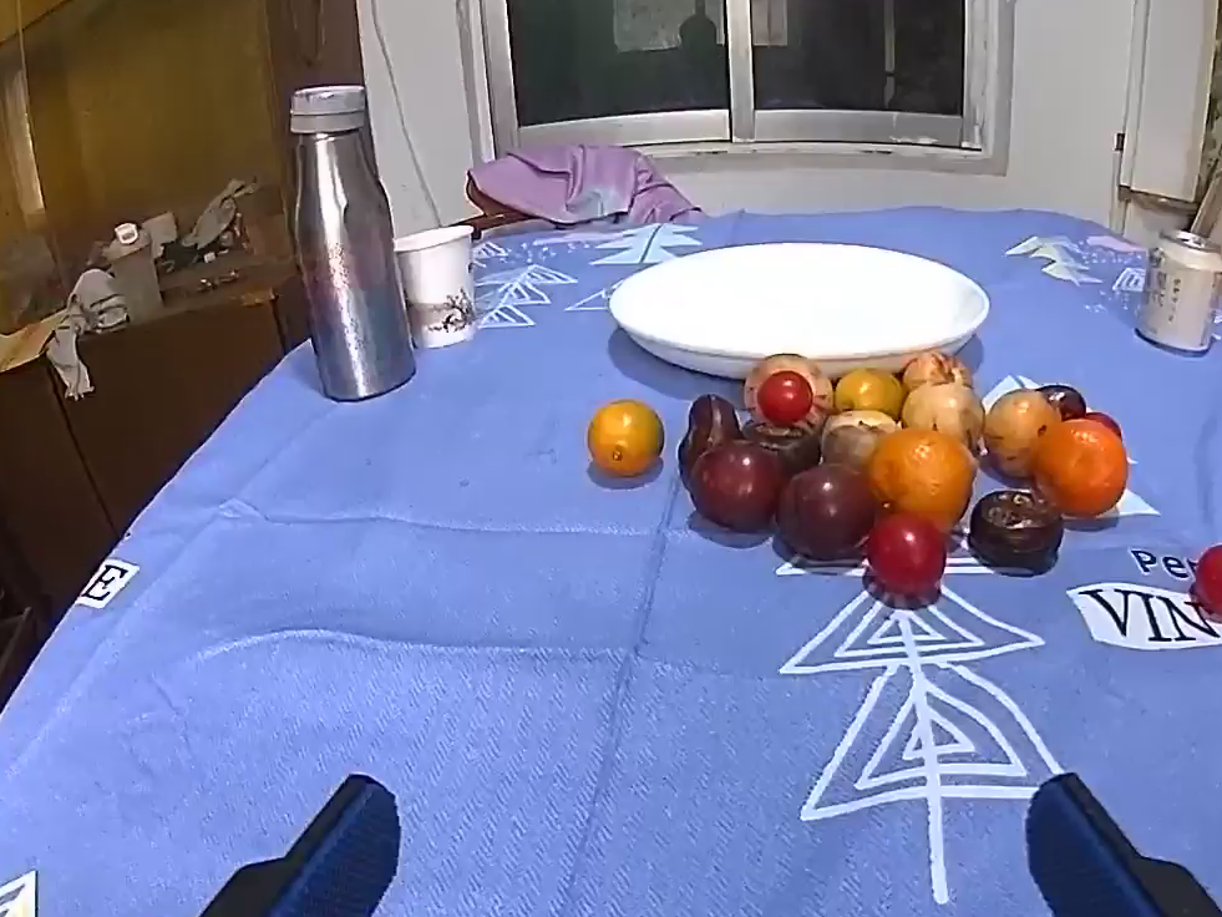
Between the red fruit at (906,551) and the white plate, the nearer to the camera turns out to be the red fruit.
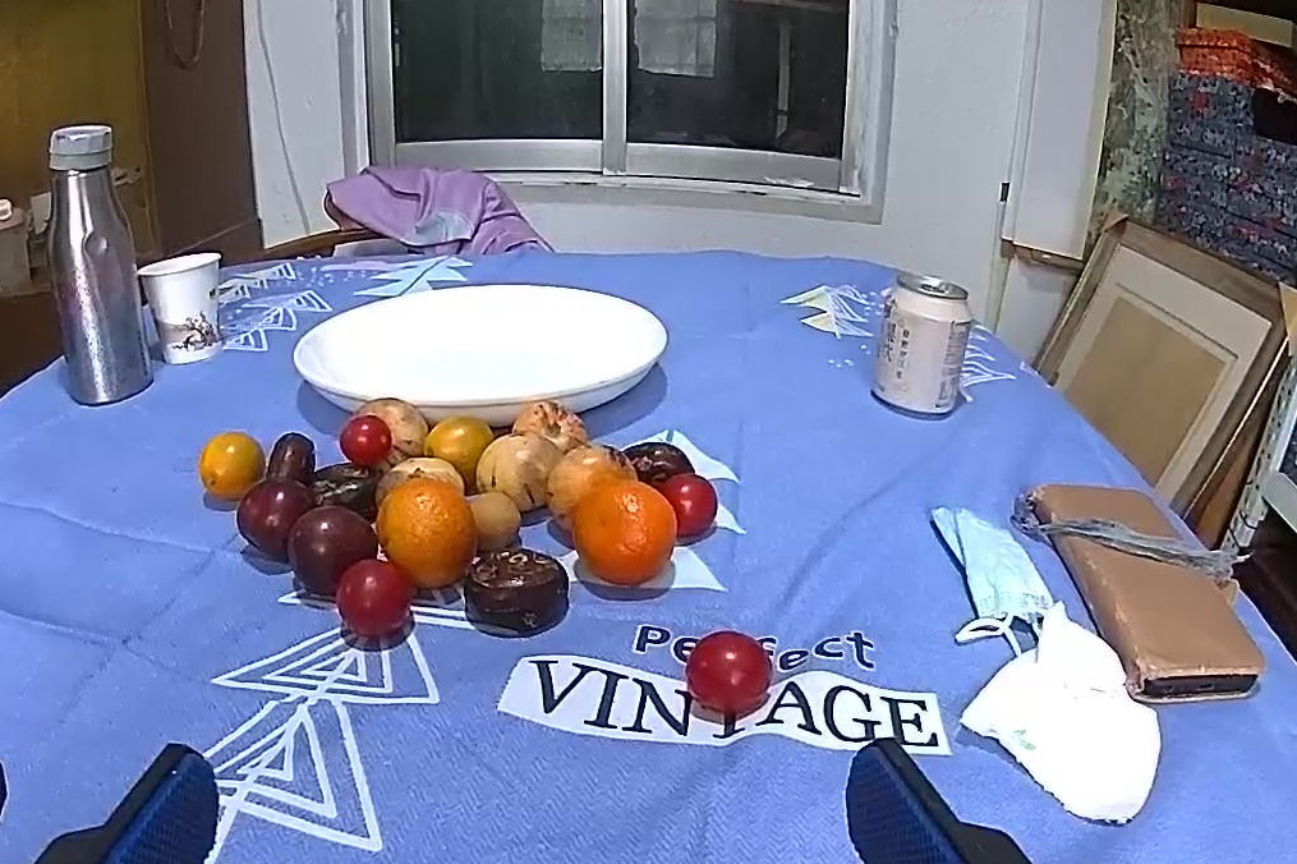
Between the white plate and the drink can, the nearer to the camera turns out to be the drink can.
